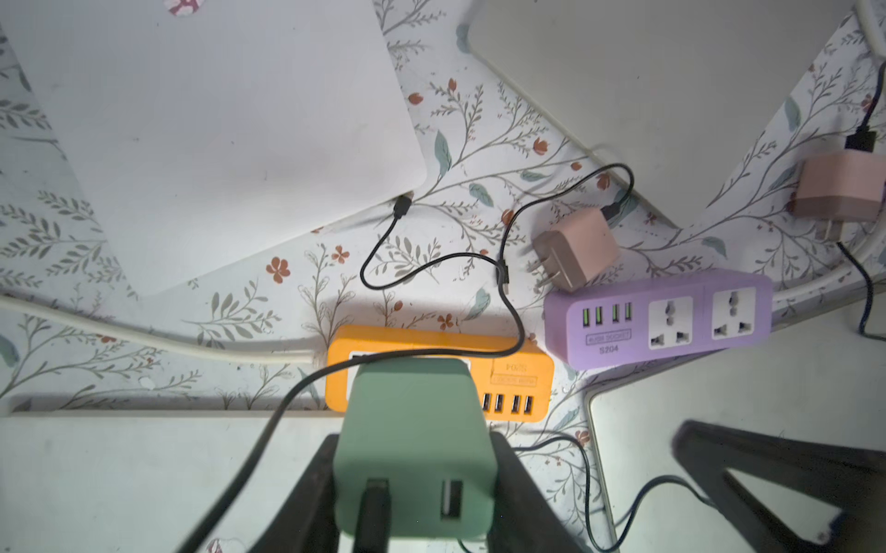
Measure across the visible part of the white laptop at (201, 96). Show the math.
Real span ≈ 20.4 cm
Endpoints: (65, 152), (379, 24)
Apparent span = √((379 − 65)² + (152 − 24)²) = 339 px
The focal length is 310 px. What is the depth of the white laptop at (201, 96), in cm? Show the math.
Distance from the camera = focal length × real span / apparent span = 310 × 20.4 / 339 = 18.7 cm
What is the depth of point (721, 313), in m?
0.222
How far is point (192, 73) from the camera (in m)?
0.185
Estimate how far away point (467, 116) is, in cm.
21.2
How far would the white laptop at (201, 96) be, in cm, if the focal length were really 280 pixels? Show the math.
Distance from the camera = focal length × real span / apparent span = 280 × 20.4 / 339 = 16.8 cm
